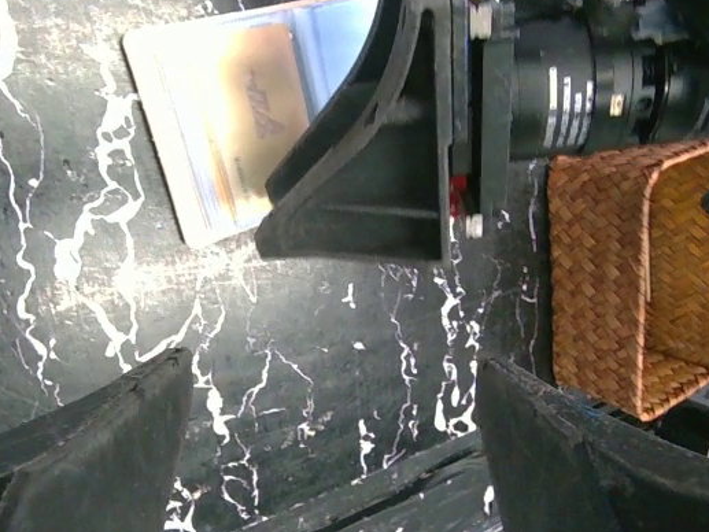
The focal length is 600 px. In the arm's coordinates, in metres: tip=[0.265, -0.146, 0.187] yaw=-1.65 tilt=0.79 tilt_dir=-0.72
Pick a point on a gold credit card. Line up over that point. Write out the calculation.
Gold credit card: pixel (251, 93)
Spot straight below the gripper: (151, 247)
Gap right in the picture ≈ 0.055 m
Gap up in the picture ≈ 0.074 m
Picture right, in the arm's axes = (cos(yaw), sin(yaw)) = (cos(-1.65), sin(-1.65)) = (-0.079, -0.997)
Picture up, in the arm's axes = (-sin(yaw), cos(yaw)) = (0.997, -0.079)
Move = gap right × picture right + gap up × picture up = 0.055 × (-0.079, -0.997) + 0.074 × (0.997, -0.079) = (0.069, -0.061) m
New position = tip + move = (0.265, -0.146) + (0.069, -0.061) = (0.334, -0.207) m
Length of the move = √(0.069² + (-0.061)²) = 0.092 m
Lined up before the move (within 0.02 m)? 0.092 ≥ 0.02, so no
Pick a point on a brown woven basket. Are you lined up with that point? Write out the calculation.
Brown woven basket: pixel (672, 300)
Spot straight below the gripper: (151, 247)
Gap right in the picture ≈ 0.408 m
Gap up in the picture ≈ -0.079 m
Picture right, in the arm's axes = (cos(yaw), sin(yaw)) = (cos(-1.65), sin(-1.65)) = (-0.079, -0.997)
Picture up, in the arm's axes = (-sin(yaw), cos(yaw)) = (0.997, -0.079)
Move = gap right × picture right + gap up × picture up = 0.408 × (-0.079, -0.997) + (-0.079) × (0.997, -0.079) = (-0.111, -0.401) m
New position = tip + move = (0.265, -0.146) + (-0.111, -0.401) = (0.154, -0.547) m
Length of the move = √((-0.111)² + (-0.401)²) = 0.416 m
Lined up (within 0.02 m)? 0.416 ≥ 0.02, so no
